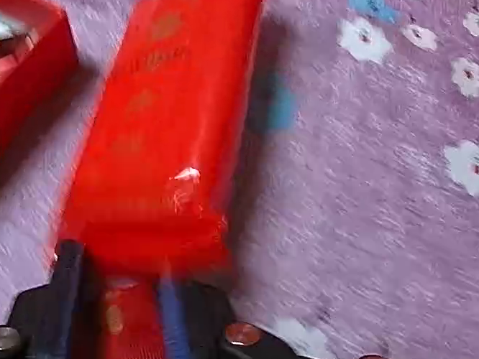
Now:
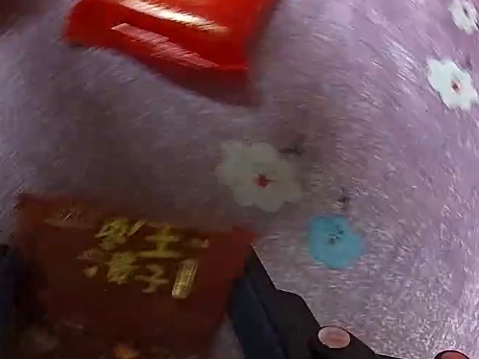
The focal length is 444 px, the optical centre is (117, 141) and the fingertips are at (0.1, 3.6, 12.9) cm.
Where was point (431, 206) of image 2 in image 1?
[475, 316]
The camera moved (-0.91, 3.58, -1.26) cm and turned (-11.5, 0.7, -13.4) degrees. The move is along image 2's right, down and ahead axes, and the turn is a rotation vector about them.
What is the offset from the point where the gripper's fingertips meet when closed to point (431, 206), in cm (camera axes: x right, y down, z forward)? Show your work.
Match in image 1: (475, 316)
Lens distortion: too large to triangulate
Depth ≈ 12.0 cm
Right of the camera ≈ 10.5 cm
Down from the camera ≈ 2.2 cm
Offset = (right, down, depth) - fingertips = (10.5, 2.2, 12.0) - (0.1, 3.6, 12.9) = (10.4, -1.4, -0.9) cm
Would the fingertips close on that exact spot? no
